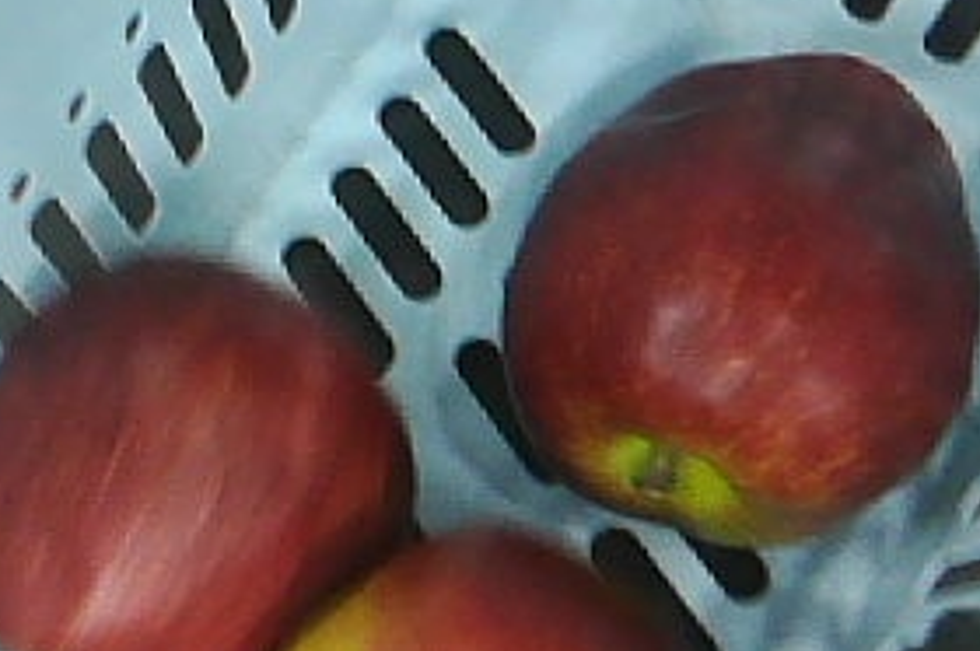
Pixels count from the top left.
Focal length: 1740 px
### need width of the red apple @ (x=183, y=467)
7.5 centimetres

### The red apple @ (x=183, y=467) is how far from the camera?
27.0 centimetres

